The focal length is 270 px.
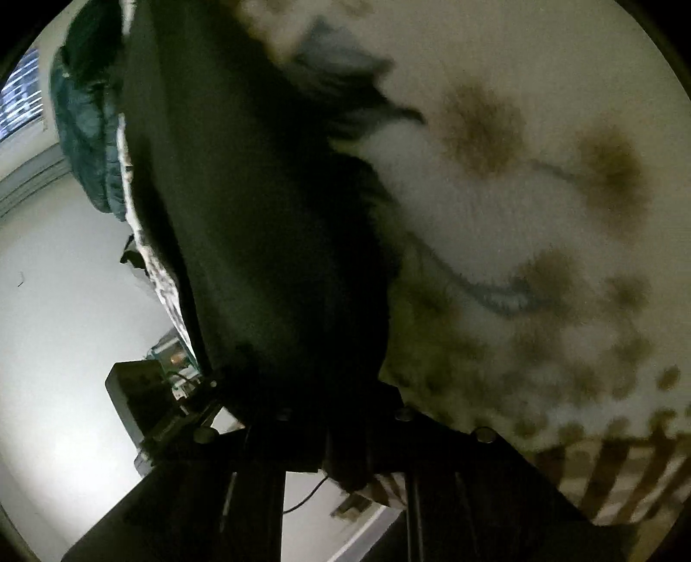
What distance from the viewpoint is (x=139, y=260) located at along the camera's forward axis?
132.1 centimetres

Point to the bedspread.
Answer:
(518, 195)

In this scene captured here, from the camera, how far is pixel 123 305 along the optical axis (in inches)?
54.08

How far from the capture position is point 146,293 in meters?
1.499

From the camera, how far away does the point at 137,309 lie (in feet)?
4.761
